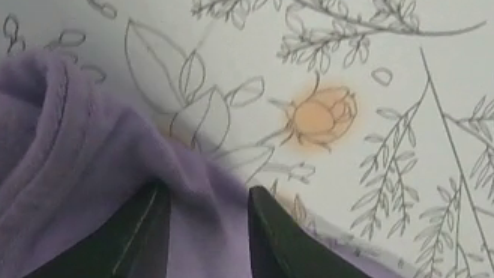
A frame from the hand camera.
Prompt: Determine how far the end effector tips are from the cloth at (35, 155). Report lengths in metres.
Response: 0.042

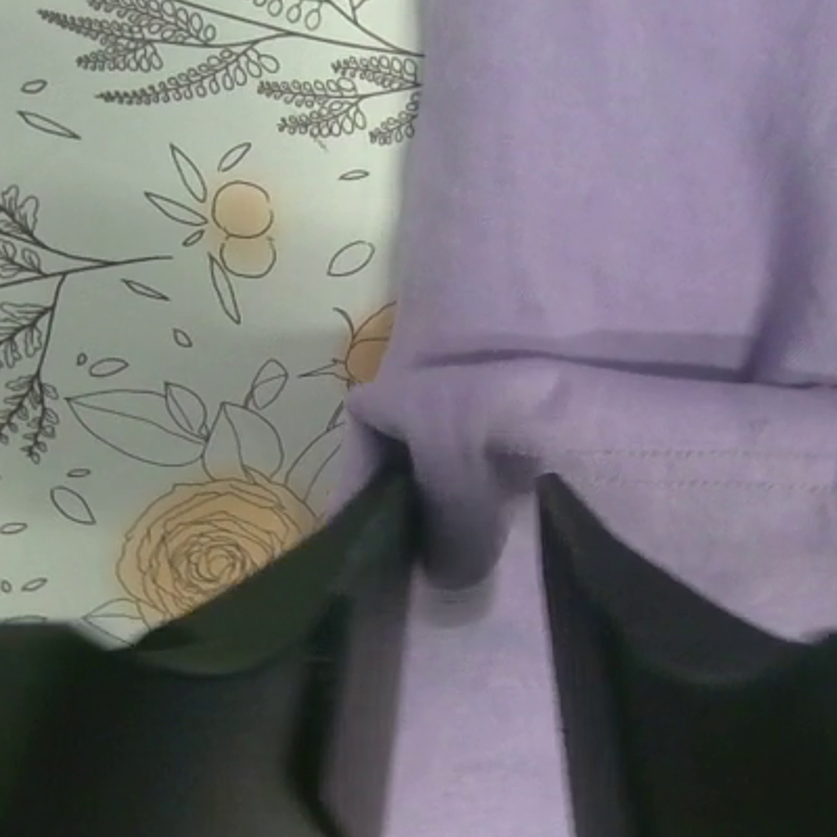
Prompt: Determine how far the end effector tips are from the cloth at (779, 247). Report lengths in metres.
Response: 0.083

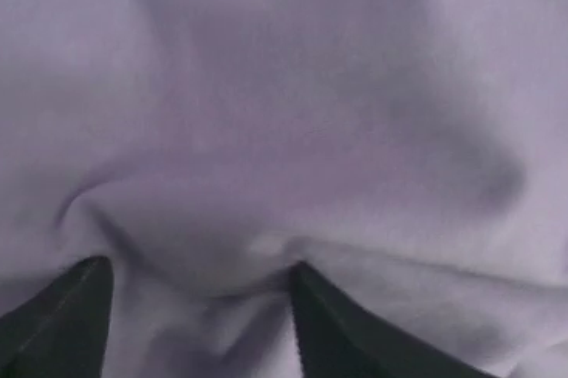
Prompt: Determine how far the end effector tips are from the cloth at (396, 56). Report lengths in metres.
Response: 0.068

